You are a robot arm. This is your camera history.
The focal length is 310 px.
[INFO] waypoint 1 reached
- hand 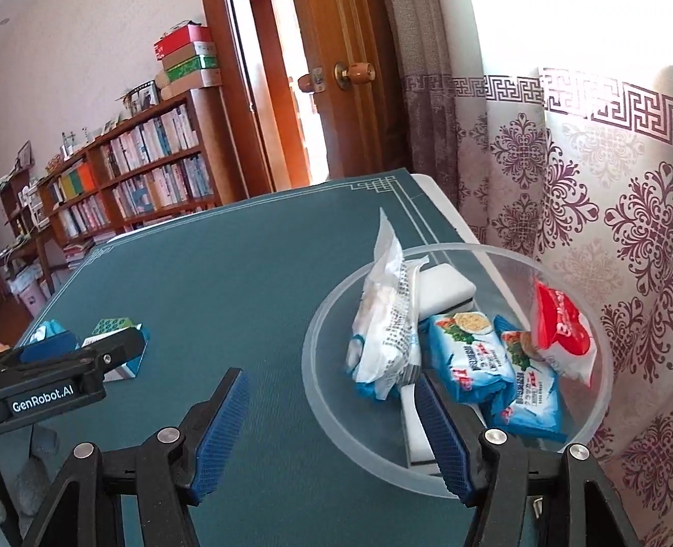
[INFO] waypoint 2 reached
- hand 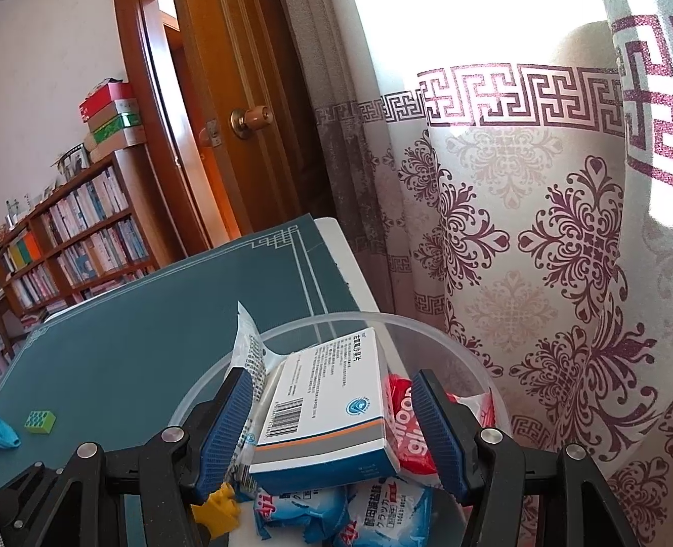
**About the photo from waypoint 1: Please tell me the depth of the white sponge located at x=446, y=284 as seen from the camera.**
24.5 cm

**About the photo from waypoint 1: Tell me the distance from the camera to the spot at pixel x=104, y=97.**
121.5 cm

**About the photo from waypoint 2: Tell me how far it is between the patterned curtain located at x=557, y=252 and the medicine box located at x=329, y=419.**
22.9 cm

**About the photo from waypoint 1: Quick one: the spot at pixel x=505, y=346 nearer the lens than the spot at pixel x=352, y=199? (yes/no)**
Yes

